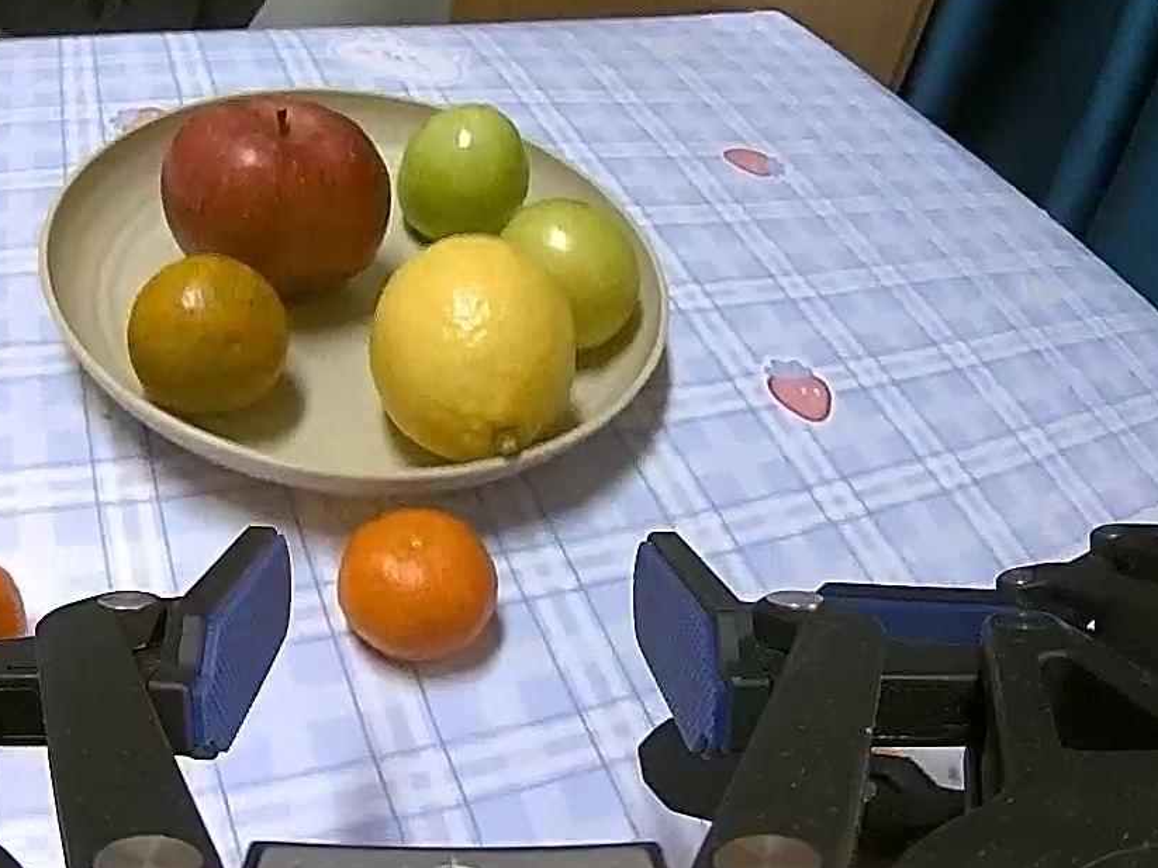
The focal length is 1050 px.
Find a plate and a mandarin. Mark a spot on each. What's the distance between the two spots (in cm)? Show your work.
Plate: at (83, 227), depth ≈ 32.3 cm
Mandarin: at (414, 581), depth ≈ 23.0 cm
Offset in the image plane ≈ 14.0 cm
Depth offset = 32.3 − 23.0 = 9.3 cm
Straight-line distance = √(offset in the image plane² + depth offset²) = √(14.0² + 9.3²) = 16.8 cm
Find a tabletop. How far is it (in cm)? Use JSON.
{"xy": [967, 338], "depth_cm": 38.8}
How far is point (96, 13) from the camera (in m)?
1.050
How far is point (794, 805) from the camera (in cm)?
6.6
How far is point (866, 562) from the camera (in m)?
0.287
